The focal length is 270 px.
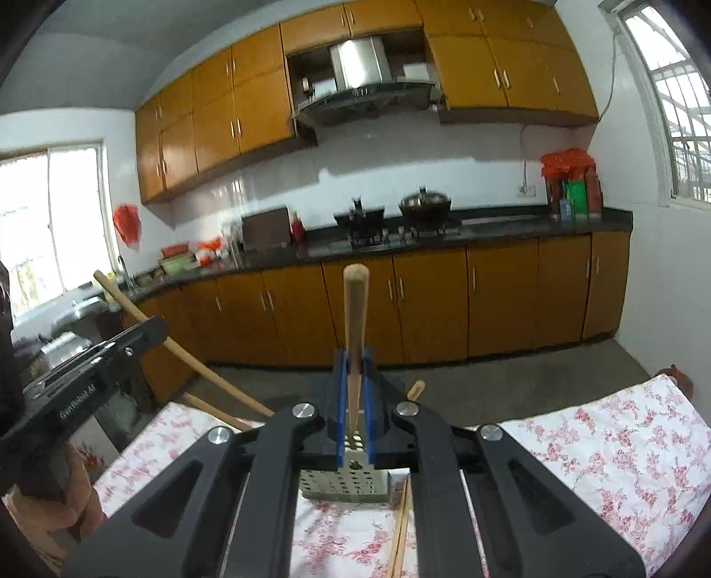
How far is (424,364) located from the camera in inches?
62.76

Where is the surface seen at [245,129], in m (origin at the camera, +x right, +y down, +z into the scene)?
(-0.709, -1.056, 1.475)

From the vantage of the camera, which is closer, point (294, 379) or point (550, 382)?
point (550, 382)

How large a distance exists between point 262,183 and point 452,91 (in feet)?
5.066

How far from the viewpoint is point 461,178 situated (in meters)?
1.675

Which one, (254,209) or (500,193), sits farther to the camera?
(254,209)

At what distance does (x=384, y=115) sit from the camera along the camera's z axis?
1.625 metres

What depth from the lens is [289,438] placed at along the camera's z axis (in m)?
0.064

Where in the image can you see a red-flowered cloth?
[613,445]

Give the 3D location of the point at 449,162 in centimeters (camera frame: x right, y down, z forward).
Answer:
(65.9, -87.6, 166.0)

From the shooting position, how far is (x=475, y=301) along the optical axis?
1.363 metres

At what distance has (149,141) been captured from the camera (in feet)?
5.333

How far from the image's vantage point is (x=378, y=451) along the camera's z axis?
64 millimetres

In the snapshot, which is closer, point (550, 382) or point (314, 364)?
point (550, 382)

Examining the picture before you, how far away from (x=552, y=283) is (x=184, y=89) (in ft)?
9.596

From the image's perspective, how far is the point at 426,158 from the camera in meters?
1.683

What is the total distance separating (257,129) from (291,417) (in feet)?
6.082

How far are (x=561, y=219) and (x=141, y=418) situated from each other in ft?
10.352
